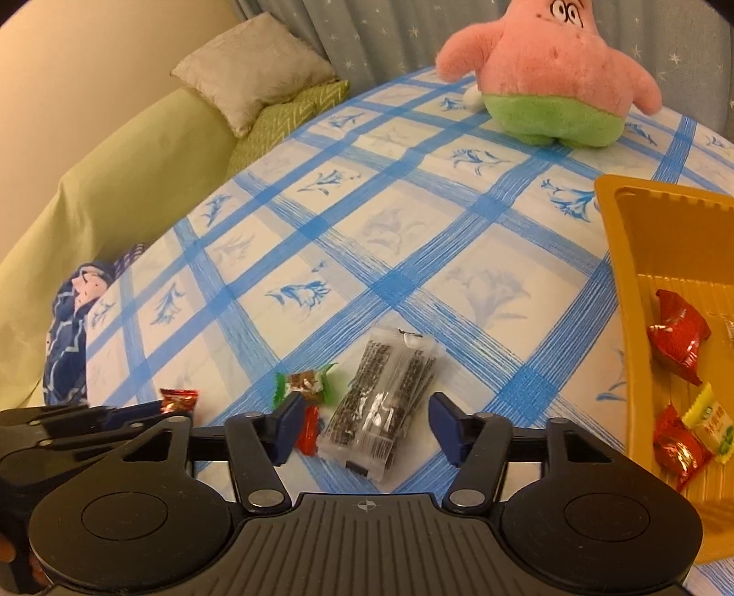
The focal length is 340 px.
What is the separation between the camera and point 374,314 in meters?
0.241

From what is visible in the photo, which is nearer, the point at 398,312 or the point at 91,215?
the point at 398,312

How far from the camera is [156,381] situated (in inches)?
10.55

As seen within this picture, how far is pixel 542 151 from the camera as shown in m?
0.291

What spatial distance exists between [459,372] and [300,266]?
0.544 ft

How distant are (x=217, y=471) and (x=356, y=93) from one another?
117.5 centimetres

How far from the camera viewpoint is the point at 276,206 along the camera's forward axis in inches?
14.29

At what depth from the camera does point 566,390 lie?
171 mm

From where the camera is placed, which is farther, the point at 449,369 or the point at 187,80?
the point at 187,80

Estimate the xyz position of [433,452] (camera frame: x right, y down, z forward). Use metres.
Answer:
(0.037, 0.074, 0.177)

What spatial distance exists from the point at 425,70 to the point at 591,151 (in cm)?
40.6

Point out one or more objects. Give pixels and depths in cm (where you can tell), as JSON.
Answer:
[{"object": "green sofa", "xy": [115, 174], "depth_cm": 85.5}, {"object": "yellow tray", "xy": [642, 256], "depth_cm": 17.7}, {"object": "blue patterned cloth", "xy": [69, 339]}, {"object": "green-wrapped candy", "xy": [304, 384]}, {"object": "red candy", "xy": [308, 431]}]

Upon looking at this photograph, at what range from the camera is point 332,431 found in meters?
0.183

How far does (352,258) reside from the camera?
27.9 centimetres

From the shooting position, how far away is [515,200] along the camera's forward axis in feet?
0.864

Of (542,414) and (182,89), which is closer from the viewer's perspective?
(542,414)

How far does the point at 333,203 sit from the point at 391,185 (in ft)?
0.200

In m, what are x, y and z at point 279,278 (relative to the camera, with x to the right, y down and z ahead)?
(-0.075, -0.034, 0.292)
